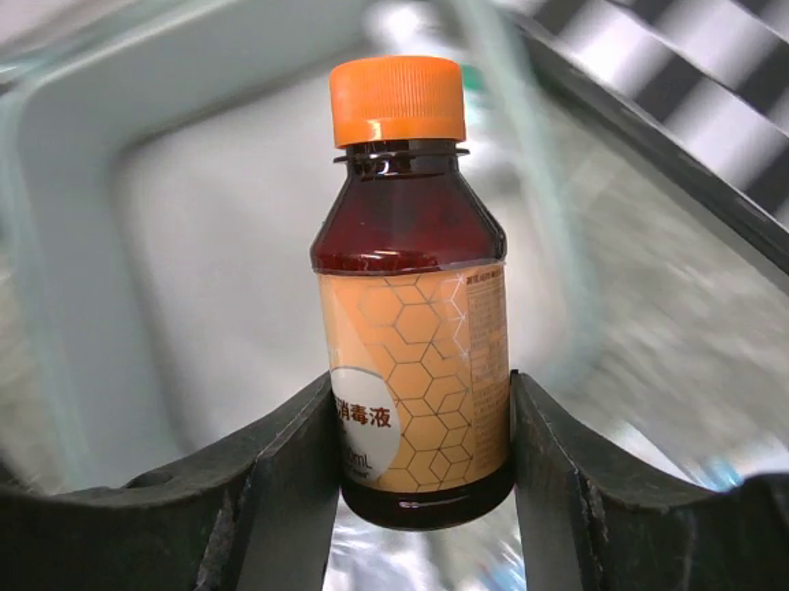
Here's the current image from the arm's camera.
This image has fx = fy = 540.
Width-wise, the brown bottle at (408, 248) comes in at 3.9 cm.
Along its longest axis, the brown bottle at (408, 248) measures 9.8 cm.
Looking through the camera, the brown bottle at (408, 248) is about 10.6 cm away.
